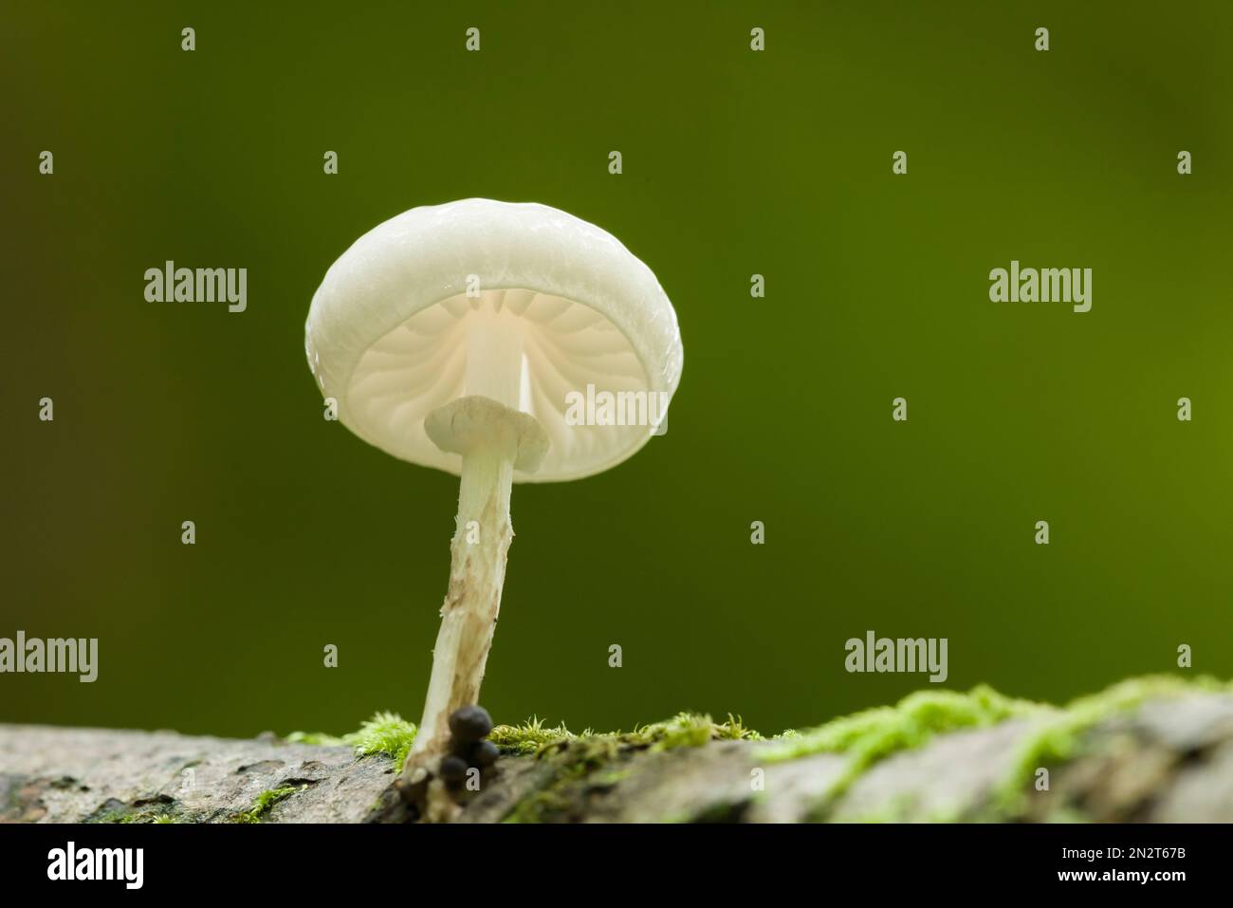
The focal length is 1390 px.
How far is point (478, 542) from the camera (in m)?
0.142
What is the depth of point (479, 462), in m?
0.147
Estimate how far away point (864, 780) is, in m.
0.105
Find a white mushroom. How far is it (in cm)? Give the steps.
Location: (488, 377)
Opposite edges: (439, 751), (508, 204)
Span in pixels = sqrt((508 - 439)^2 + (751 - 204)^2) = 551 px
True span: about 5.8 cm
Distance from the camera = focal length * true span / span in pixels = 1390 * 5.8 / 551 = 14.6 cm
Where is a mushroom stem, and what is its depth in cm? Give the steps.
Location: (476, 517)
Opposite edges: (443, 750), (498, 313)
Span in pixels = sqrt((498 - 443)^2 + (750 - 313)^2) = 440 px
True span: about 4.6 cm
Distance from the camera = focal length * true span / span in pixels = 1390 * 4.6 / 440 = 14.5 cm
